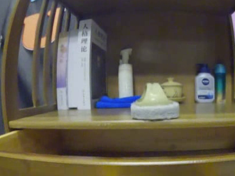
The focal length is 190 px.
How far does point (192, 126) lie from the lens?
0.799 feet

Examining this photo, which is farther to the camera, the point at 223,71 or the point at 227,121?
the point at 223,71

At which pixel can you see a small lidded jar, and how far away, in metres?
(171, 88), 0.520 metres

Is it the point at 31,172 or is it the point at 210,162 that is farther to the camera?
the point at 31,172

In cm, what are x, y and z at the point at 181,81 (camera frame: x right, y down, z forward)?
(20.6, -2.5, 59.3)

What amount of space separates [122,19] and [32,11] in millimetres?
884

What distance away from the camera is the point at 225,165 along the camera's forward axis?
0.369 ft

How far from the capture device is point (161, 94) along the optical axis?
276 mm

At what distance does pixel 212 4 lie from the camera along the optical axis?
1.646 feet

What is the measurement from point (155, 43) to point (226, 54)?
0.245m

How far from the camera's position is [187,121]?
0.248 metres

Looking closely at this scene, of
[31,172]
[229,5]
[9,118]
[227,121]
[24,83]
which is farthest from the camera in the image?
[24,83]

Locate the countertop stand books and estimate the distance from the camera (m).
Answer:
(82,65), 0.490 m

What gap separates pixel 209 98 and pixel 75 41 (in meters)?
0.440

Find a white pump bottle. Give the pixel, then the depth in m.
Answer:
(125, 74), 0.580 m

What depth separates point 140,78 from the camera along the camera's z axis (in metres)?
0.621

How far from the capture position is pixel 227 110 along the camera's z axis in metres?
0.346

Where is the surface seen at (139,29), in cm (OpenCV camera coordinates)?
(6.4, -23.3, 62.8)

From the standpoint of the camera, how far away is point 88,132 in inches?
17.84

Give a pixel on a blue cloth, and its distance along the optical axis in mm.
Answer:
(116,102), 482 mm

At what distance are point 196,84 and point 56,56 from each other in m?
0.432
